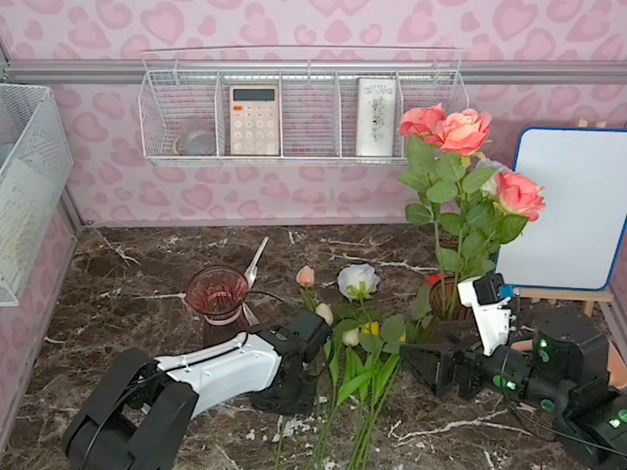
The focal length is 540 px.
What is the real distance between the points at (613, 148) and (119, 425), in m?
0.857
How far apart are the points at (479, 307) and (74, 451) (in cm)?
46.4
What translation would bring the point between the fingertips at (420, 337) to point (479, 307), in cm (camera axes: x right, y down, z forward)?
5.2, -4.7, -8.7
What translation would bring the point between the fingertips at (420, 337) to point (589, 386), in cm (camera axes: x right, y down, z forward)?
13.9, 2.9, -17.0
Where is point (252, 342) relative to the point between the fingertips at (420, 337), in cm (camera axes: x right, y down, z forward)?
-22.2, -0.1, -5.8
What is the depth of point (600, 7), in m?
0.909
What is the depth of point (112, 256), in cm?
118.3
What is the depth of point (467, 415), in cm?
93.4
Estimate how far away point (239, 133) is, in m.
0.959
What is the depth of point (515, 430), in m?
0.916
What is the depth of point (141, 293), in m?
1.112
